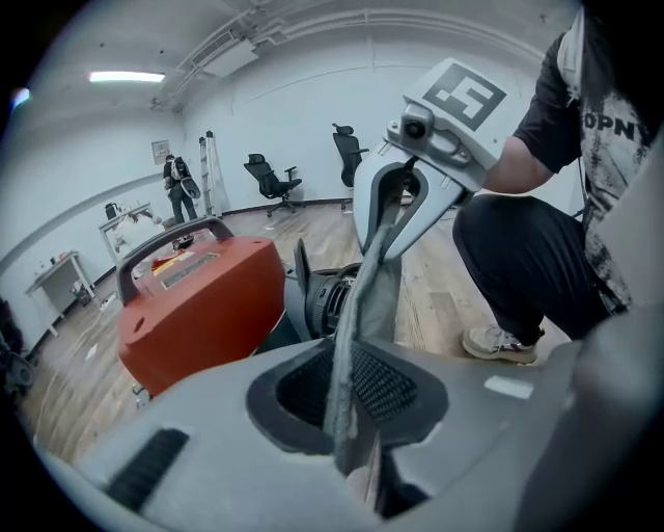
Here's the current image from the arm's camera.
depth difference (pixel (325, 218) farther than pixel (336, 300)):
1.72 m
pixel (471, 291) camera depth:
0.62 m
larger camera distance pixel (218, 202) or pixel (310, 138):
pixel (218, 202)
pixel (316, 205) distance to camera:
2.68 m
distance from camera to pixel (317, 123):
2.00 m
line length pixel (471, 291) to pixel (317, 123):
2.92 m
